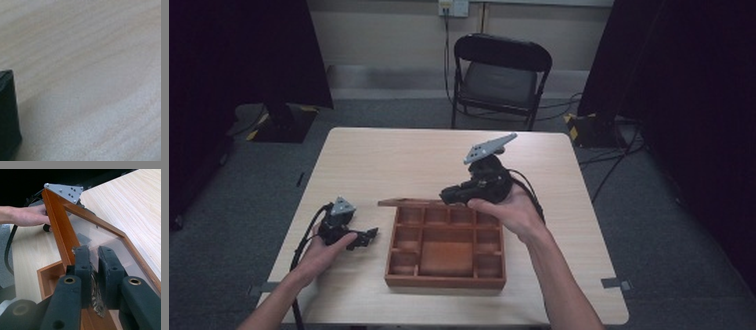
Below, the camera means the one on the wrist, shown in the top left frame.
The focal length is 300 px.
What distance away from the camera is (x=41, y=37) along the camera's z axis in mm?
128

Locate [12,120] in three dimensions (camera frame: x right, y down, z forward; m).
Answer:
(-0.019, 0.011, 0.088)

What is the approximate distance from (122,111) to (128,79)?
13 mm

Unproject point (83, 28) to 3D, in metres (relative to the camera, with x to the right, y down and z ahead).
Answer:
(0.002, -0.023, 0.129)

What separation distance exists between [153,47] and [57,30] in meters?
0.042

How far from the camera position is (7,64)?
0.123m

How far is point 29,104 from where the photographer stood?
117mm

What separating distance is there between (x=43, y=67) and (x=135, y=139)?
47mm

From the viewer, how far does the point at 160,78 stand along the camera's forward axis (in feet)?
0.388

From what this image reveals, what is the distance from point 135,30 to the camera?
0.419 ft

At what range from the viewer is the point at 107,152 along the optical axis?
10.8 cm

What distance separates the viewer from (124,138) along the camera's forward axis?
11.0 cm

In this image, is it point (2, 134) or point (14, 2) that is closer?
point (2, 134)

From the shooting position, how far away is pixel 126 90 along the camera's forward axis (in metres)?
0.117

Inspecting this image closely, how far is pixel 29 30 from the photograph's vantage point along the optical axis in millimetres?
130

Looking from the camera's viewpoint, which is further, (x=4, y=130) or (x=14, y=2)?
(x=14, y=2)

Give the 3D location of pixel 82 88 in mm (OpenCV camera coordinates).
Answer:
(1, 3, 118)

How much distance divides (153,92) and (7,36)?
0.213 feet

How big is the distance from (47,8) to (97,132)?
2.38 inches
